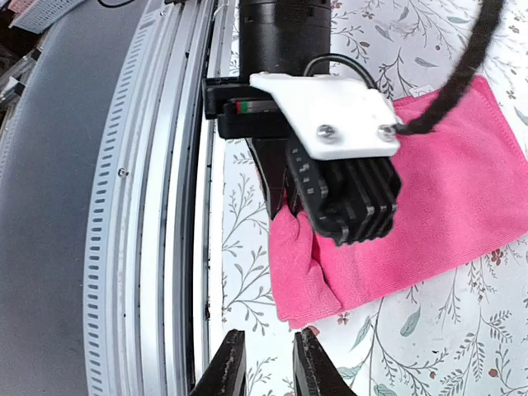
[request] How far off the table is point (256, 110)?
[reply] Around 4.3in
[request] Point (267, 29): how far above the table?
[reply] Around 5.0in
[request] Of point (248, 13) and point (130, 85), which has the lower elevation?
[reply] Point (130, 85)
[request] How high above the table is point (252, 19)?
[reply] Around 5.1in
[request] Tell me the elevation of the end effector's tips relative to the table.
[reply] Around 4.9in
